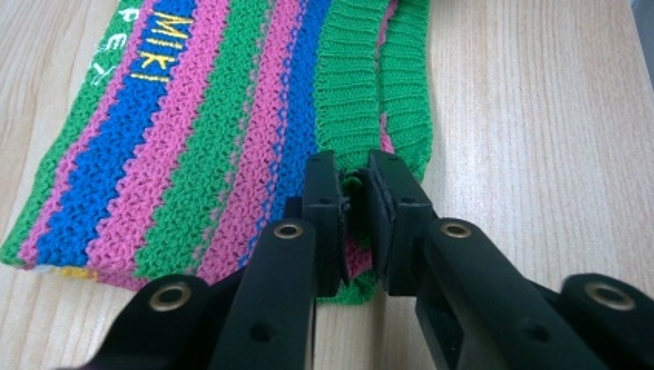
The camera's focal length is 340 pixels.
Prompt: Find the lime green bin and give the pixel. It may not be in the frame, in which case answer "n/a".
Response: n/a

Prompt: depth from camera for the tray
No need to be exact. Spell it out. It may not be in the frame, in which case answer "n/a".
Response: n/a

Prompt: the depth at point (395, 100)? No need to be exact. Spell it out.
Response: twelve centimetres

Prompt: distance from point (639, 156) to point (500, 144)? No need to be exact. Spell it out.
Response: five centimetres

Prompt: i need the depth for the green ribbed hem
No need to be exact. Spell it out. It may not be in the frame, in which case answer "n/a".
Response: twelve centimetres

